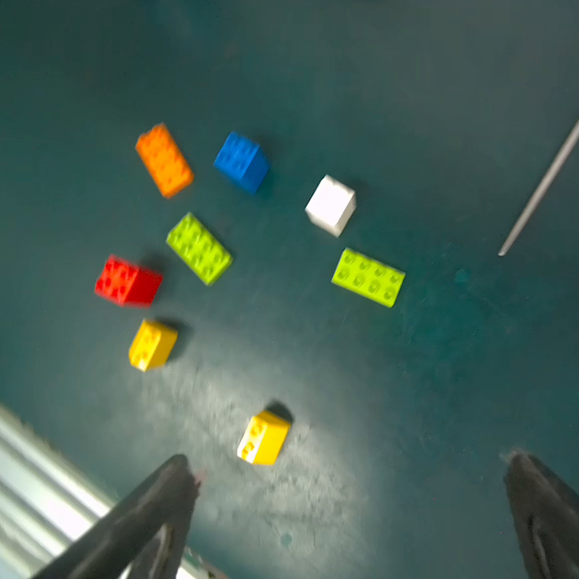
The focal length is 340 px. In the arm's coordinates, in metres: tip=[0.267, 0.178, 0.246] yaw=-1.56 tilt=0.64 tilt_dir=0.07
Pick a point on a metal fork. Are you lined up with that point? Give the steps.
Metal fork: at (565, 147)
Going straight down, the gripper lands at: (355, 388)
Gap right in the image ≈ 0.216 m
Gap up in the image ≈ 0.225 m
Image right, in the arm's axes = (cos(yaw), sin(yaw)) = (cos(-1.56), sin(-1.56)) = (0.011, -1.000)
Image up, in the arm's axes = (-sin(yaw), cos(yaw)) = (1.000, 0.011)
Move = gap right × image right + gap up × image up = 0.216 × (0.011, -1.000) + 0.225 × (1.000, 0.011) = (0.227, -0.214) m
Target = tip + move = (0.267, 0.178) + (0.227, -0.214) = (0.494, -0.036) m
Length of the move = √(0.227² + (-0.214)²) = 0.312 m
Lined up (within 0.02 m)? 0.312 ≥ 0.02, so no
